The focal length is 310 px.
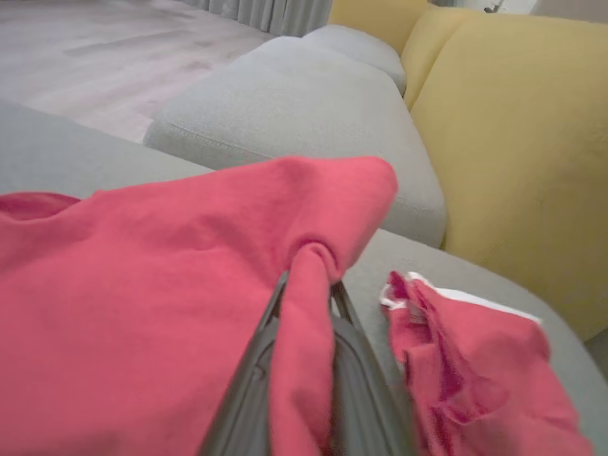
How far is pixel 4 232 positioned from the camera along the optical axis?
148 mm

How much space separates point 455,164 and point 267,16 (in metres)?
3.24

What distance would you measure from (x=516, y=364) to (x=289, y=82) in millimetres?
707

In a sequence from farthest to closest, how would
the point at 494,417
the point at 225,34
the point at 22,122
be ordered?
the point at 225,34
the point at 22,122
the point at 494,417

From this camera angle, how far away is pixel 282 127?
0.55 metres

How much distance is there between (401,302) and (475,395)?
81 millimetres

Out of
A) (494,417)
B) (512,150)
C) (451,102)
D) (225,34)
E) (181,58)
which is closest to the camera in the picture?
(494,417)

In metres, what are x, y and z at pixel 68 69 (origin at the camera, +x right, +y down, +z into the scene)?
(-0.976, -0.655, 1.310)

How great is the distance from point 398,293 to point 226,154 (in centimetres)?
37.6

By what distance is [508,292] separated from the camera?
377 mm

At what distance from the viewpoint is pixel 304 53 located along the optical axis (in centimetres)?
103.9

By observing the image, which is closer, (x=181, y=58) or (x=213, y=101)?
(x=213, y=101)

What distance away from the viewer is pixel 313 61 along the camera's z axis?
995mm

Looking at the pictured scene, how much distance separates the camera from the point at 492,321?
22.3 cm

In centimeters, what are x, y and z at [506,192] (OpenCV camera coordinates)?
(31.5, -5.4, 48.2)

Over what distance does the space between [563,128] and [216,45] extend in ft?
7.83

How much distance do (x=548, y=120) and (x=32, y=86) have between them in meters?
1.54

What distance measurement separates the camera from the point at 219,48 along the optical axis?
7.402 feet

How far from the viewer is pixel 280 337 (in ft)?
0.24

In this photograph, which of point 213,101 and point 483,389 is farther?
point 213,101

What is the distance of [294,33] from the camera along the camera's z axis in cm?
324.6

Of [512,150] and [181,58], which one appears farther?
[181,58]

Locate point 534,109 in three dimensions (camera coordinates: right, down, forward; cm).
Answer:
(36.4, -18.7, 49.5)
